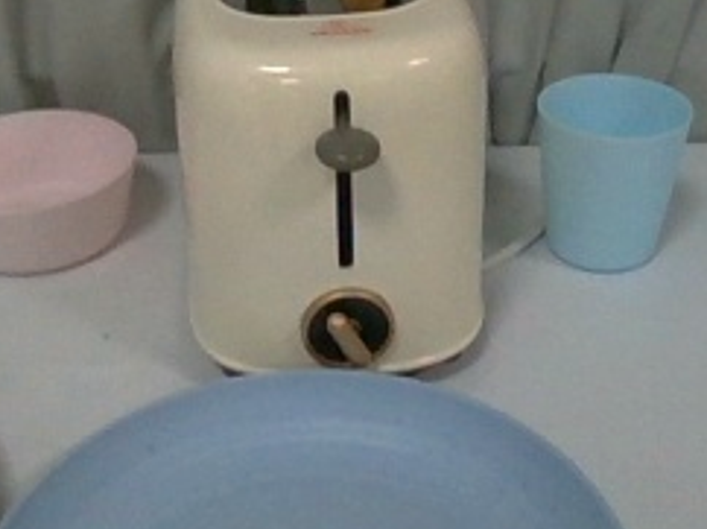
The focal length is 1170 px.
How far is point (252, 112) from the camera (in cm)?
45.7
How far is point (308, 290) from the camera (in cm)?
49.2
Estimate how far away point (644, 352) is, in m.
0.555
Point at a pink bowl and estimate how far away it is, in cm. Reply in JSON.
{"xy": [7, 170], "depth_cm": 68.2}
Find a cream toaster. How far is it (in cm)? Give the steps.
Pixel: (331, 127)
Edges: (179, 138), (483, 138)
Apparent size = 483 - 179 = 304 px
True size: about 12.6 cm
Depth = focal length * true size / apparent size = 1170 * 12.6 / 304 = 48.5 cm
